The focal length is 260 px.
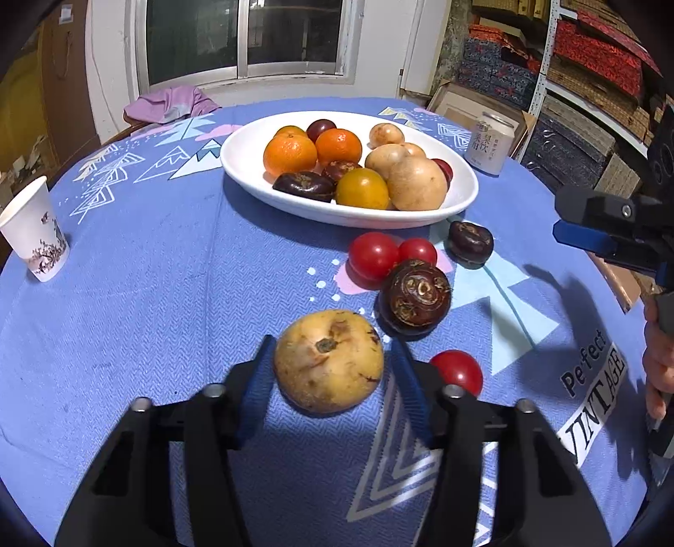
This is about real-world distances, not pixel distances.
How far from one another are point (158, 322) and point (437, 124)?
0.579m

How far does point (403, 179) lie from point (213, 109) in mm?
904

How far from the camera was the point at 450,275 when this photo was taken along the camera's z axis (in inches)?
6.81

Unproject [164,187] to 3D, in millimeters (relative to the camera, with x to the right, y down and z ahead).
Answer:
(-179, -95, 221)

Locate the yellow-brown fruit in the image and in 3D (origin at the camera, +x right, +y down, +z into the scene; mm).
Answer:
(329, 361), at (-1, 31, 91)

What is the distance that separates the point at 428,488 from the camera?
84 mm

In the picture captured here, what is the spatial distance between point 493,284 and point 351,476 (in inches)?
6.45

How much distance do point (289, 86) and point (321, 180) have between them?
1.255m

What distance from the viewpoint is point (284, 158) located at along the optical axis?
0.628 ft

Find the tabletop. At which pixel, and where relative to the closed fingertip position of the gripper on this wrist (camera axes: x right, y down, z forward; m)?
(169, 295), offset (-0.103, -0.023, 0.010)

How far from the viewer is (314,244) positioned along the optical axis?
0.179 meters

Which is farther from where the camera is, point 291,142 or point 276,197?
point 291,142

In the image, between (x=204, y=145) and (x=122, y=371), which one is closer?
(x=122, y=371)

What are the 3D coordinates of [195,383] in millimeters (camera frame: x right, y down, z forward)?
(-69, 53, 109)

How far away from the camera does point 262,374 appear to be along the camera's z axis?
0.094m

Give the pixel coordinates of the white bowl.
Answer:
(464,198)

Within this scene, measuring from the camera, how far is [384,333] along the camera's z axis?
0.140m

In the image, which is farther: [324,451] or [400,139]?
[400,139]

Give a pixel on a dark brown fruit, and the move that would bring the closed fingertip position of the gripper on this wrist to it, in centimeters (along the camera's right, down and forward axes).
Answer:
[415, 298], offset (4.2, -2.4, -0.4)

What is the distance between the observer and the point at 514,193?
0.957ft

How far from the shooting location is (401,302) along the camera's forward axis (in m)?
0.129
